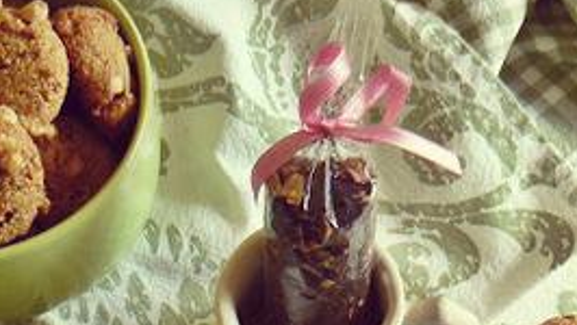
the pink ribbon bow distance from viewpoint ... 31 in
depth at the spot at 337,167 ... 31 in
distance the pink ribbon bow at 350,115 to the spot at 142,111 ... 4 in
depth at the spot at 517,183 ... 36 in
the spot at 92,3 / the spot at 337,167 distance ... 6 in
the spot at 142,111 z distance from camera ... 33 in
